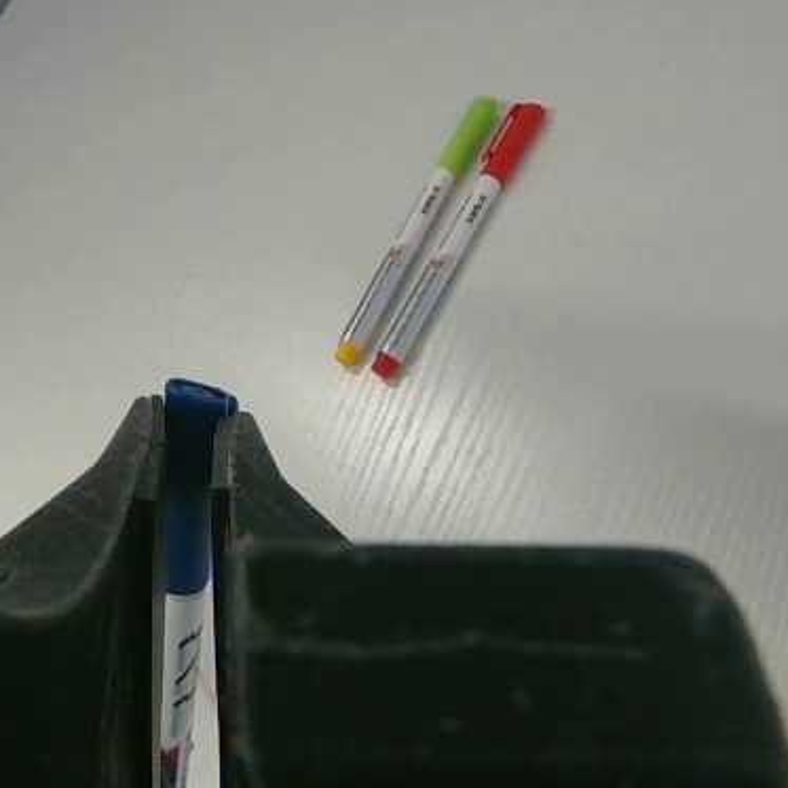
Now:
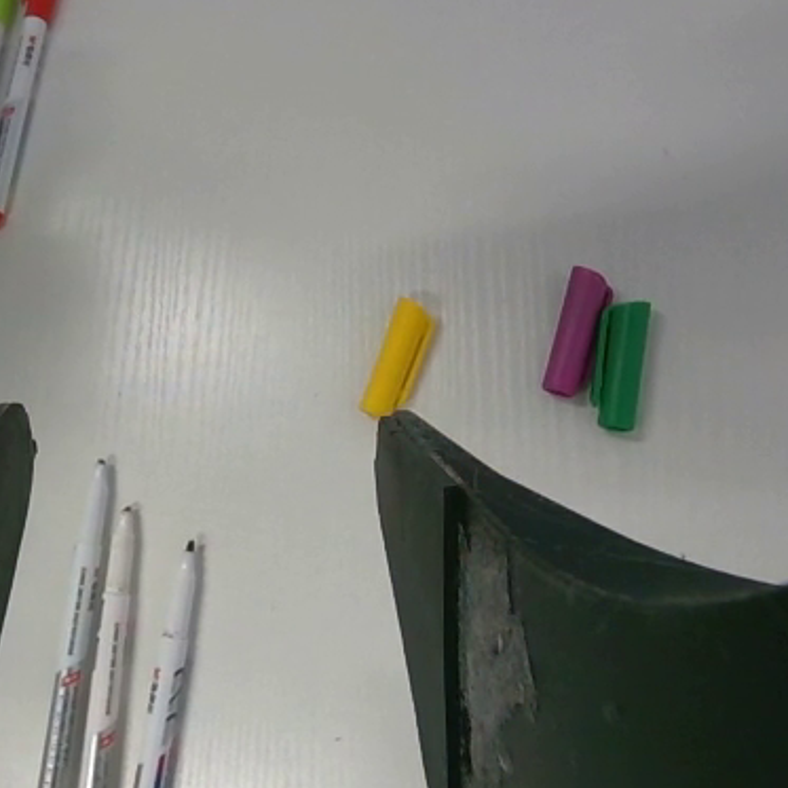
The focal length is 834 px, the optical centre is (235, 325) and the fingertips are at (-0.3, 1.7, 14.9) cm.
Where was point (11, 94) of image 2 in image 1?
[445, 247]
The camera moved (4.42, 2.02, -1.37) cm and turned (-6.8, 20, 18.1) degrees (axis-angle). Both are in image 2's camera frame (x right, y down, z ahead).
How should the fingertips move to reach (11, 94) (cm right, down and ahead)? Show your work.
Same point in image 1: (445, 247)
Lens distortion: small
Corrected for the turn = (445, 247) rotated by (6.8, -20, -18.1) degrees = (105, 133)
Shift in x = 105 - 11 = 94 px
Pixels from centre = 105 - 235 = -130 px
Depth = (focal length * move right - pixels from centre * move ahead) / shift = (834 * 4.42 - (-130) * (-1.37)) / 94 = (3686.28 - 178.1) / 94 = 3508.18 / 94 = 37.3 cm
Right of the camera = (x - centre x) * depth / focal length = (11 - 235) * 37.3 / 834 = -10.0 cm
Down from the camera = (y - centre y) * depth / focal length = (94 - 325) * 37.3 / 834 = -10.3 cm
Offset = (right, down, depth) - fingertips = (-10.0, -10.3, 37.3) - (-0.3, 1.7, 14.9) = (-9.7, -12.0, 22.4) cm
If I closed now, would that point be between the fingertips? no
